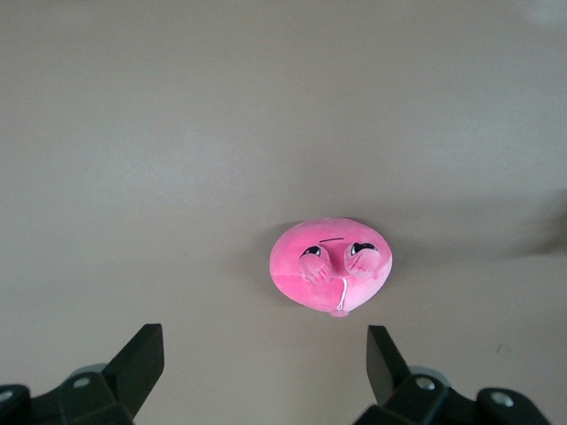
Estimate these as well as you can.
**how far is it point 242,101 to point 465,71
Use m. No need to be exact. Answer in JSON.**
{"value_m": 0.39}

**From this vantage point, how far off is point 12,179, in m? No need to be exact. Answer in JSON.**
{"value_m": 0.63}

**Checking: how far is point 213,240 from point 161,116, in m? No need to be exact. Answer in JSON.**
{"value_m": 0.24}

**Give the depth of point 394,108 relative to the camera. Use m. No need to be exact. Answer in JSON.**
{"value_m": 0.60}

